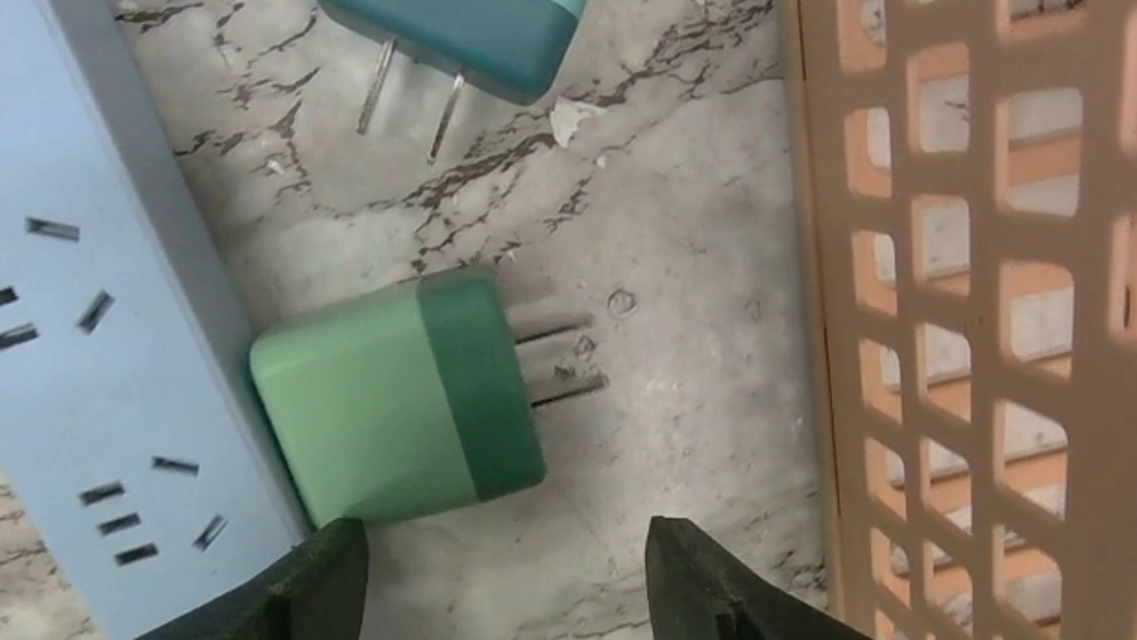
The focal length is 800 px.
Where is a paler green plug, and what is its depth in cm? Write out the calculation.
Location: (400, 406)
Endpoints: (399, 286), (469, 504)
Size in pixels = √((469 − 399)² + (504 − 286)²) = 229 px
Physical size ≈ 4.1 cm
Distance = focal length × physical size / size in pixels = 800 × 4.1 / 229 = 14.3 cm
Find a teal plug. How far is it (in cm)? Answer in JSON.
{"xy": [489, 32], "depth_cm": 12.4}
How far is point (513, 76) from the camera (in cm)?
12.8
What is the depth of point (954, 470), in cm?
13.7
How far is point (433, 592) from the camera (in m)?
0.18
